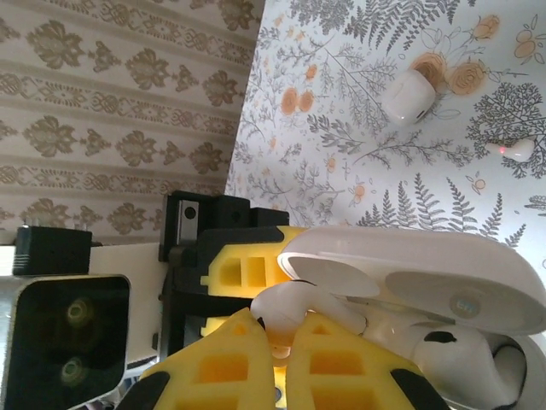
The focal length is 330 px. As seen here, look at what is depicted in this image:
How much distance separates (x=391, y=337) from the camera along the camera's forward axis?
81mm

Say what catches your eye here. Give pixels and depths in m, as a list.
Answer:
- small white earbud (517, 149): 0.238 m
- open lid (418, 265): 0.064 m

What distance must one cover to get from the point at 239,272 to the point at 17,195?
589 mm

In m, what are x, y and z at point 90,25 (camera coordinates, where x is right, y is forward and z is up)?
(-0.288, 0.514, 0.280)

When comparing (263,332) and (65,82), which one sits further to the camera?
(65,82)

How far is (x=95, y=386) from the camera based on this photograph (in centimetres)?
11.1

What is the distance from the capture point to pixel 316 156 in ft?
1.42

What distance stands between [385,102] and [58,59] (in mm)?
496

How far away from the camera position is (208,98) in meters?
0.65

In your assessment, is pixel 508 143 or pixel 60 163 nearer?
pixel 508 143

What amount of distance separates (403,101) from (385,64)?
0.07m

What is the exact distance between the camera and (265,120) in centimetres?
53.9

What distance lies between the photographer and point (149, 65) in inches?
22.66

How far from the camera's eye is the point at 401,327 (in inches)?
3.12

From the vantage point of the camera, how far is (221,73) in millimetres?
643

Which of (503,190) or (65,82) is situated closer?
(503,190)

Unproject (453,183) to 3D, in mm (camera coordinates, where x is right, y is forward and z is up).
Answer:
(152, 282, 18)

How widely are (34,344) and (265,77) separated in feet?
1.70
